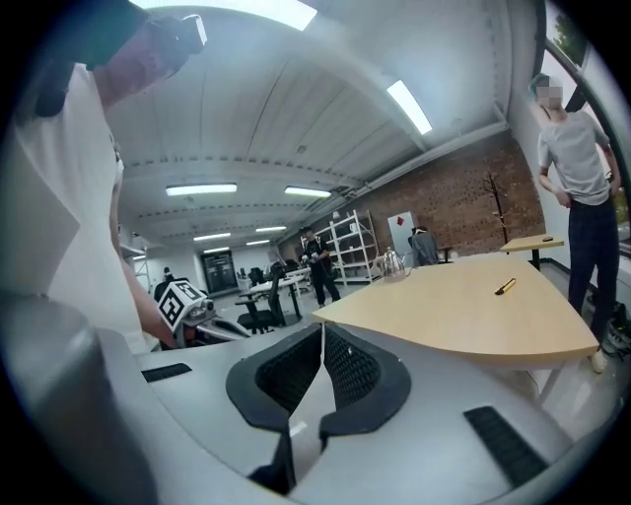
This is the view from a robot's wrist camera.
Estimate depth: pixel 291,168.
105.1 in

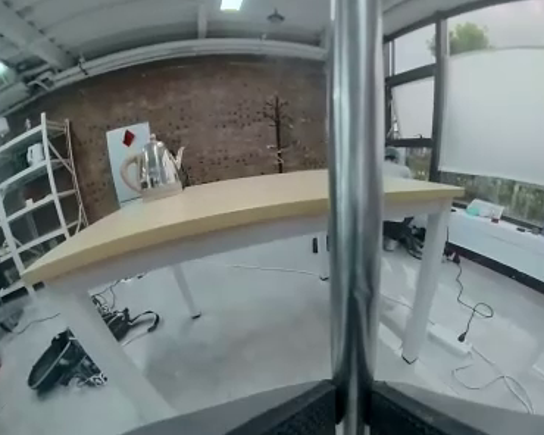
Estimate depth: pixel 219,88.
129.3 in

